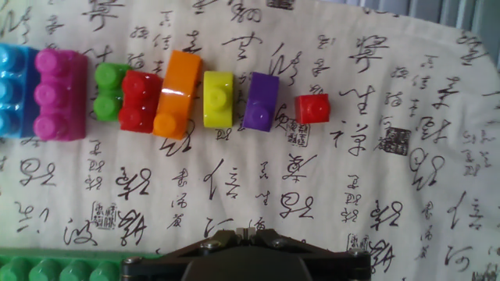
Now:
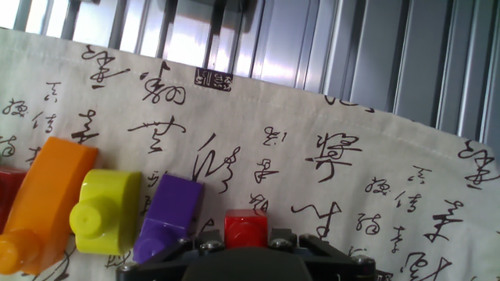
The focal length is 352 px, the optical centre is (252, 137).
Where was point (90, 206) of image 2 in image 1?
[218, 89]
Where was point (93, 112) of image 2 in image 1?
[196, 32]
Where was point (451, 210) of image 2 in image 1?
[450, 85]
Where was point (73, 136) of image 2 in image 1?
[183, 51]
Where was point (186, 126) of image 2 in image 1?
[262, 38]
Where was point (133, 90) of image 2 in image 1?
[224, 14]
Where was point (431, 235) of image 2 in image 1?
[437, 104]
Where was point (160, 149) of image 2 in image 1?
[245, 57]
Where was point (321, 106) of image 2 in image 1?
[360, 16]
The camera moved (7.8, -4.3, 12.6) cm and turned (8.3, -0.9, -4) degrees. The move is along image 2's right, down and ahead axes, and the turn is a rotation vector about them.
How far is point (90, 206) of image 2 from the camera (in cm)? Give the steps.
In image 1: (218, 89)
Lens distortion: small
Without the rotation = (218, 89) rotated by (-8.3, 0.9, 4) degrees = (225, 138)
Parallax in x = 225 - 90 = 135 px
Pixels from centre = 225 - 252 = -27 px
Depth = (focal length * move right - pixels from centre * move ahead) / parallax = (352 * 7.8 - (-27) * 12.6) / 135 = (2745.6 - (-340.2)) / 135 = 3085.8 / 135 = 22.9 cm
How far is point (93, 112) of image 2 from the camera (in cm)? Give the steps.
In image 1: (196, 32)
Lens distortion: small
Without the rotation = (196, 32) rotated by (-8.3, 0.9, 4) degrees = (209, 82)
Parallax in x = 209 - 93 = 116 px
Pixels from centre = 209 - 252 = -43 px
Depth = (focal length * move right - pixels from centre * move ahead) / parallax = (352 * 7.8 - (-43) * 12.6) / 116 = (2745.6 - (-541.8)) / 116 = 3287.4 / 116 = 28.3 cm
